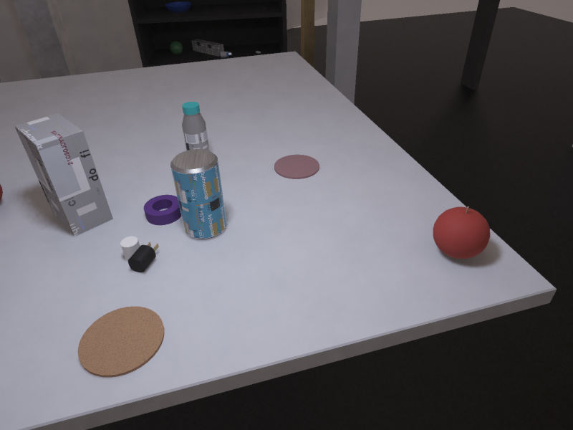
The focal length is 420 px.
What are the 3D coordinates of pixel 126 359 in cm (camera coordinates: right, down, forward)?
(-17.8, 16.0, 46.4)

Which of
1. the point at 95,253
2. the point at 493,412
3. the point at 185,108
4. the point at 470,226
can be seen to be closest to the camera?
the point at 470,226

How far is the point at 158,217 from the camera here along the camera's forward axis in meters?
0.66

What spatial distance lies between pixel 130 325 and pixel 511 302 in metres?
0.47

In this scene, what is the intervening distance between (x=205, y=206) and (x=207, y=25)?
67.41 inches

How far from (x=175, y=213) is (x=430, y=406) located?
0.95m

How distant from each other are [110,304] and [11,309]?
126 mm

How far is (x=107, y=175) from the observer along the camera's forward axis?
793mm

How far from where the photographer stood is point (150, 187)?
756 mm

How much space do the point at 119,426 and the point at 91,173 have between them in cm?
85.6

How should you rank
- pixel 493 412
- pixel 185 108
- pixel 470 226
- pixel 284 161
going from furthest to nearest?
pixel 493 412 → pixel 284 161 → pixel 185 108 → pixel 470 226

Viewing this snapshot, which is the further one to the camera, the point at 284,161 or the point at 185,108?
the point at 284,161

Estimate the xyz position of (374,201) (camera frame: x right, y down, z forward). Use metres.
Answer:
(0.149, -0.024, 0.705)

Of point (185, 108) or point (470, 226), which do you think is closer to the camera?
point (470, 226)

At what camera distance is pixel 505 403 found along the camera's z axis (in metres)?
1.18

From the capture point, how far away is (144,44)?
73.09 inches

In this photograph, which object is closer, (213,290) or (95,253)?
(213,290)

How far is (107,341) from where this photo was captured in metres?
0.48

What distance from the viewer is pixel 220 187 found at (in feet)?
1.99

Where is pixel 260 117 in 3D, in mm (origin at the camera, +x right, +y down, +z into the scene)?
(-62, -230, 991)

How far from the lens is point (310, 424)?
114.8cm

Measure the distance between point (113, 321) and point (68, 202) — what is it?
0.21 meters

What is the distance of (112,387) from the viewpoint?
44.2 centimetres
